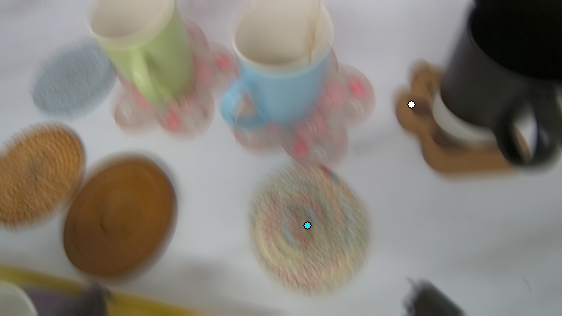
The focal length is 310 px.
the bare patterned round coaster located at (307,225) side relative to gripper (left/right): Right
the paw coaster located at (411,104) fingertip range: 284 mm
